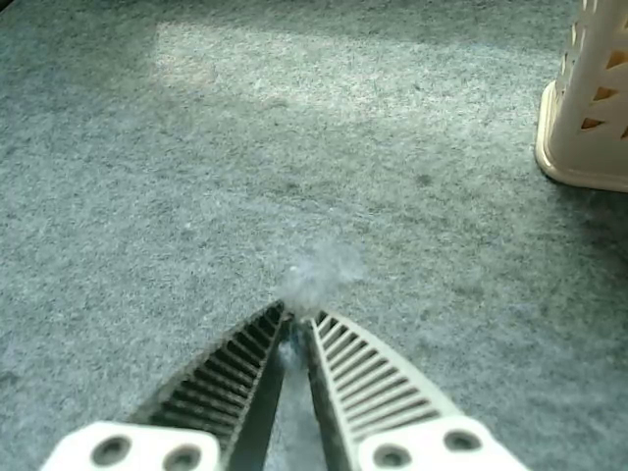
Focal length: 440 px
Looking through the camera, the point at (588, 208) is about one hundred ninety-nine millimetres away.
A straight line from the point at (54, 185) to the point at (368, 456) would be two hundred sixty-six millimetres long.
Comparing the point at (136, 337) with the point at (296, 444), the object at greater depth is the point at (136, 337).
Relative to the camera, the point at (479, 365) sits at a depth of one hundred seventy-two millimetres.
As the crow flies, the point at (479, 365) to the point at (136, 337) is one hundred forty-nine millimetres.
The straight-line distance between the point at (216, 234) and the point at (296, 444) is one hundred nine millimetres.
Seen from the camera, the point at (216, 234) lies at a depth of two hundred twenty-eight millimetres.
